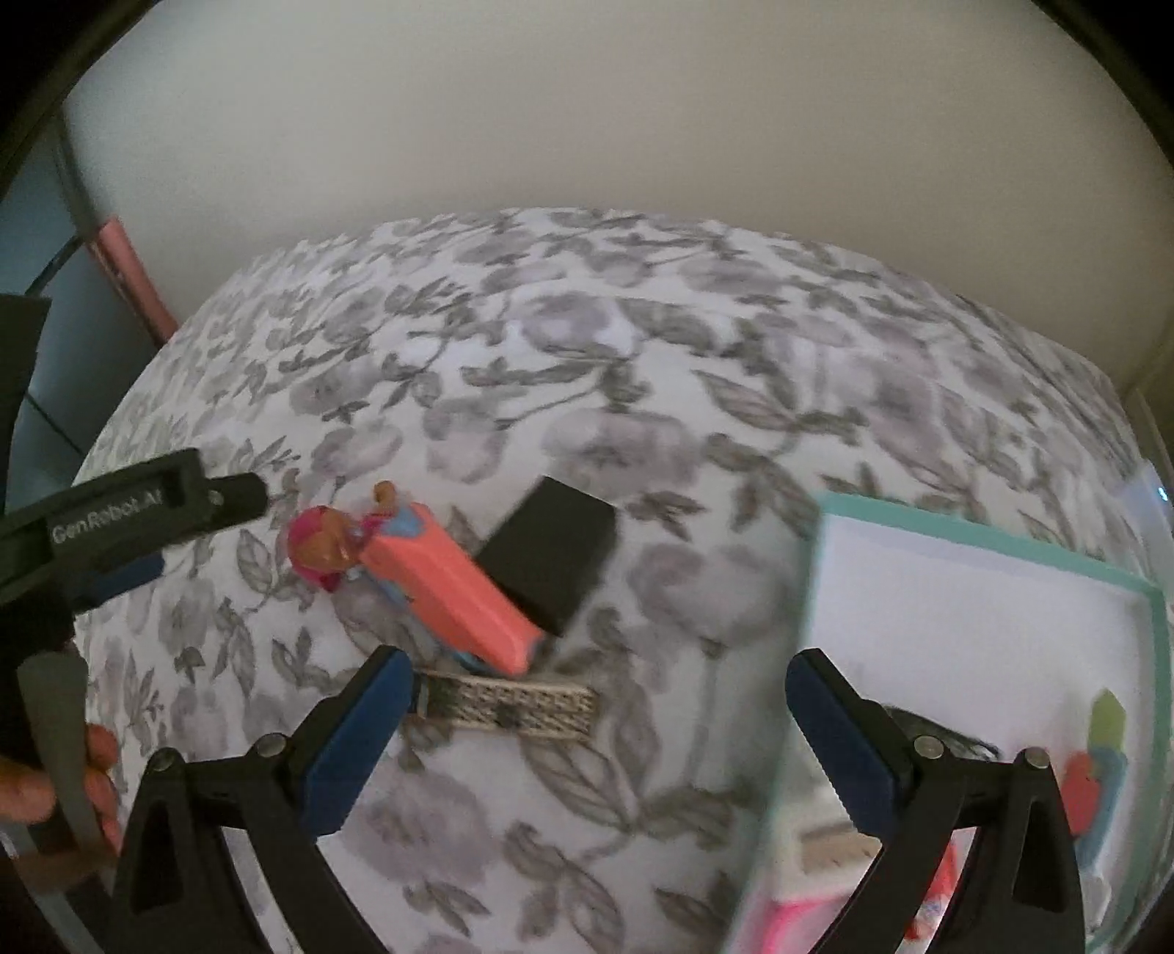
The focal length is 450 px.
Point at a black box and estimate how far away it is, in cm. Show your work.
Pixel: (554, 561)
Opposite edges: (513, 602), (592, 496)
Size in pixels = √((592 − 513)² + (602 − 496)²) = 132 px
Physical size ≈ 5.2 cm
Depth = focal length × physical size / size in pixels = 450 × 5.2 / 132 = 17.7 cm
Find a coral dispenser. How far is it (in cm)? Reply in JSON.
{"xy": [456, 595], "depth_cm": 14.3}
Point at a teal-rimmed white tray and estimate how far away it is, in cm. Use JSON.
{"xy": [954, 536], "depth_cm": 15.4}
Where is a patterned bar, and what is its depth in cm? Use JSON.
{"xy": [509, 707], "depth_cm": 15.3}
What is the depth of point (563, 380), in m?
0.248
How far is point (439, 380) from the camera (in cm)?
26.2
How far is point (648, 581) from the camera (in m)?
0.186
